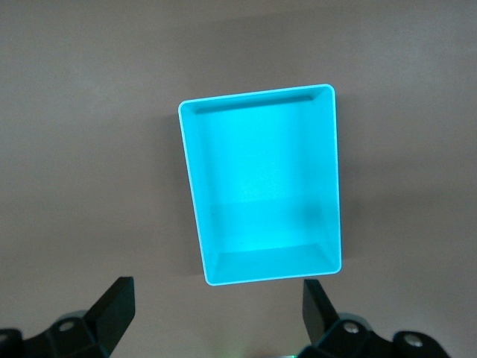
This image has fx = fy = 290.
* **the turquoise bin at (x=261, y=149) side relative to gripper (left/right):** Right
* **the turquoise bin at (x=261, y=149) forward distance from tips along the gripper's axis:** 39 cm
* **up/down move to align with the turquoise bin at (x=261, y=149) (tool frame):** Up by 7 cm
